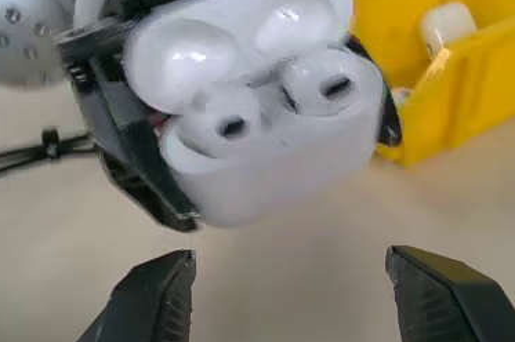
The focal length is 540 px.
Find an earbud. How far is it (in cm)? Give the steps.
Location: (319, 77)
Endpoints: (280, 82), (355, 82)
Size in the image = 355 - 280 = 75 px
Real size: about 1.8 cm
Distance from the camera = focal length * real size / size in the image = 540 * 1.8 / 75 = 13.0 cm
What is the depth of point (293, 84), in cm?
12.9
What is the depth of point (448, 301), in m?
0.074
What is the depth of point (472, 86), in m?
0.333
